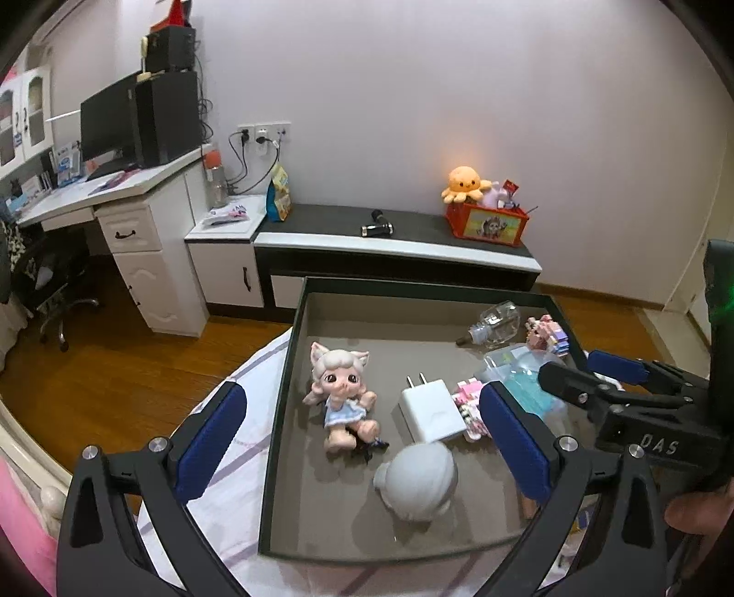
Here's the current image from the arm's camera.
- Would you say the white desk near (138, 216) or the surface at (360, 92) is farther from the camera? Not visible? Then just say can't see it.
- the surface at (360, 92)
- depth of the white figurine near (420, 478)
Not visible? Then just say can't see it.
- 13.1 cm
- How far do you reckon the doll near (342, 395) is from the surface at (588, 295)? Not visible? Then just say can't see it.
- 222.3 cm
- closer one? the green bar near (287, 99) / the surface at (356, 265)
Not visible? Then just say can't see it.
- can't see it
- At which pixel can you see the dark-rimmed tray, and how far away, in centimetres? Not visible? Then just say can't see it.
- (299, 322), 23.6 cm
